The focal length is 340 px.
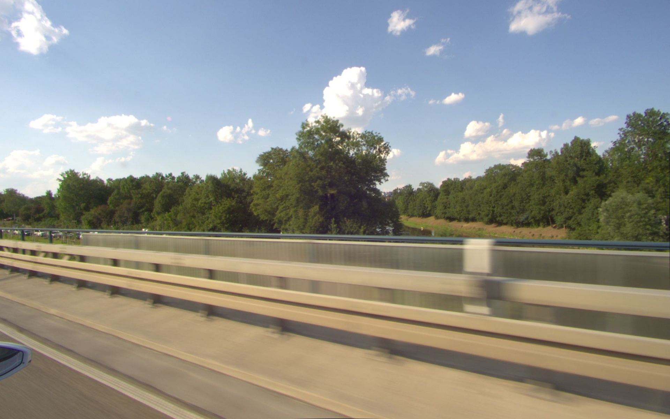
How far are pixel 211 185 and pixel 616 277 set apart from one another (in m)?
73.8

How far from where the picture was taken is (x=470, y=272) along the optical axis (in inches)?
150

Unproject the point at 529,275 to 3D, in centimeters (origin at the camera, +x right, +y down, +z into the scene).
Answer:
(196, 58, 347)

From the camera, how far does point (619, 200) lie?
206 ft

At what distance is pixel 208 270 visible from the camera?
4.70 metres

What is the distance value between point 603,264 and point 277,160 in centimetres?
6250

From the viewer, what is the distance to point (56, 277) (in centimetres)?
759

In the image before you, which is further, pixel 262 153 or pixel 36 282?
pixel 262 153

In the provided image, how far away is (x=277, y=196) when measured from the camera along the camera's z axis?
158ft

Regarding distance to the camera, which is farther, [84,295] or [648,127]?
[648,127]

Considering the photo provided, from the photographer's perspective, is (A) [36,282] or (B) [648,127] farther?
(B) [648,127]

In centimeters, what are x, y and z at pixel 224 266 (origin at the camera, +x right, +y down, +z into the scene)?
(-144, 63, 445)

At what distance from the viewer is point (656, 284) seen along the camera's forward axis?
2965mm

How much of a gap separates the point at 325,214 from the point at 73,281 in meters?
41.3

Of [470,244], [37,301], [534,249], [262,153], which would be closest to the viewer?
[534,249]

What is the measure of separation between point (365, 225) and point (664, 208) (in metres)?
60.7

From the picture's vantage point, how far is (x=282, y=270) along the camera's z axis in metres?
3.92

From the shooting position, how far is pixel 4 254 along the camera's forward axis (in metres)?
8.47

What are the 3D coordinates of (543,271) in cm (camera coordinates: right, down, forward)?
(207, 53, 341)

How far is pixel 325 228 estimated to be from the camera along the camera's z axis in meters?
44.7

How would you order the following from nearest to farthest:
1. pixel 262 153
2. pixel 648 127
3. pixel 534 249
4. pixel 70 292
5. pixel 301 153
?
pixel 534 249
pixel 70 292
pixel 301 153
pixel 262 153
pixel 648 127

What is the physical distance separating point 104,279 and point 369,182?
160 ft

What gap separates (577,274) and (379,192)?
49739 millimetres
